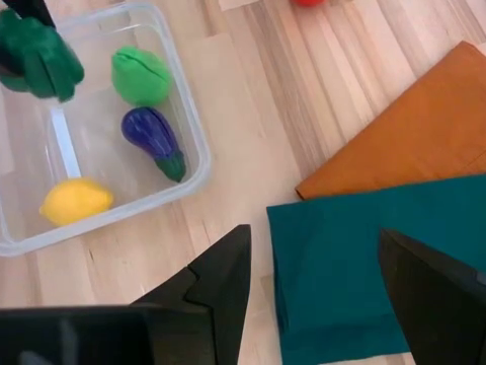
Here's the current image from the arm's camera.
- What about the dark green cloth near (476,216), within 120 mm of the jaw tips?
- no
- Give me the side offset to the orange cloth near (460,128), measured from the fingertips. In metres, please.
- The horizontal offset in the image from the tool tip to the orange cloth near (460,128) is 0.158 m right.
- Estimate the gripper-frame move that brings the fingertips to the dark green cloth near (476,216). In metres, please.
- The fingertips will meet the dark green cloth near (476,216) after a gripper-frame move of 0.157 m right, 0.067 m down and 0.158 m forward.
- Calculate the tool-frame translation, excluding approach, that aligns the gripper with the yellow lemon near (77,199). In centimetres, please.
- The alignment correction needed for the yellow lemon near (77,199) in the tool frame is 16.9 cm left and 4.3 cm down.
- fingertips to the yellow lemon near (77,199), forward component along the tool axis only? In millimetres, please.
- The approach depth from the fingertips to the yellow lemon near (77,199) is about 139 mm.
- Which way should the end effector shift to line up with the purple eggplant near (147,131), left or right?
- From the hand's current position, the purple eggplant near (147,131) is to the left.
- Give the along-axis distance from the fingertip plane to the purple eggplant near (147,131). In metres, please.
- The approach-axis offset between the TCP and the purple eggplant near (147,131) is 0.179 m.
